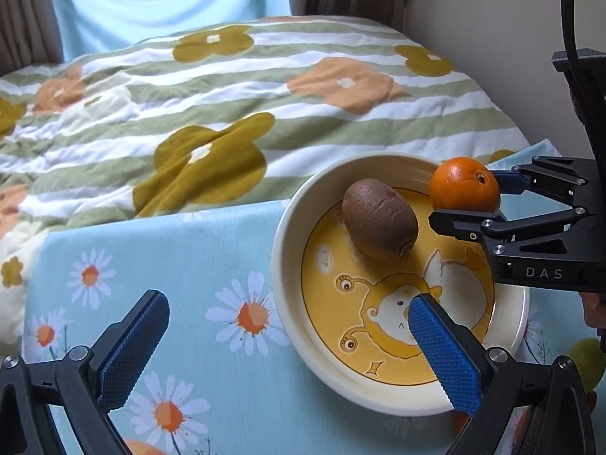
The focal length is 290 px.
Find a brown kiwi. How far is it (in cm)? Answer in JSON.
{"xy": [379, 217], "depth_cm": 18.4}
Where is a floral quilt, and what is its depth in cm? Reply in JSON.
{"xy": [199, 115], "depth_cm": 58.7}
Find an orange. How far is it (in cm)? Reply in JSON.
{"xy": [464, 185], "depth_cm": 16.4}
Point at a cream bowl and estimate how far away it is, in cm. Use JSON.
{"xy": [288, 253], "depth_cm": 18.3}
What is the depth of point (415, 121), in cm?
58.8
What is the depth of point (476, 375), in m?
0.057
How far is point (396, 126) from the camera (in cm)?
57.8
